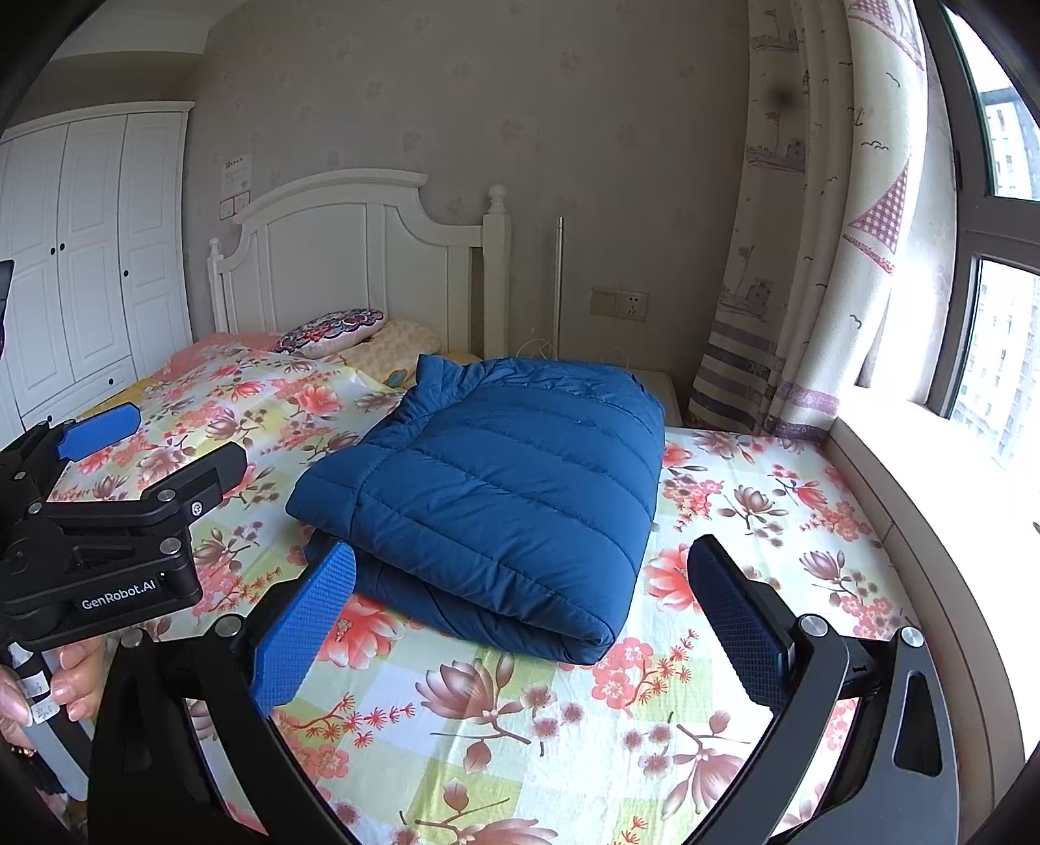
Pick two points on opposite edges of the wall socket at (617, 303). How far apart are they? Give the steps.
True size ≈ 17.4 cm
Edge pixels: (590, 301), (647, 307)
Size in the image = sqrt((647 - 590)^2 + (307 - 301)^2) = 57 px
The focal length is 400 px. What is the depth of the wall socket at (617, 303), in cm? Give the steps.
Distance from the camera = focal length * true size / size in the image = 400 * 17.4 / 57 = 122.1 cm
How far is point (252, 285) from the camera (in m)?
1.41
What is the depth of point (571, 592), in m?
0.21
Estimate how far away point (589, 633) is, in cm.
19.7
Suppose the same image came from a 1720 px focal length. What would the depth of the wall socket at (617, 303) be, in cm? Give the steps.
Distance from the camera = focal length * true size / size in the image = 1720 * 17.4 / 57 = 525.1 cm
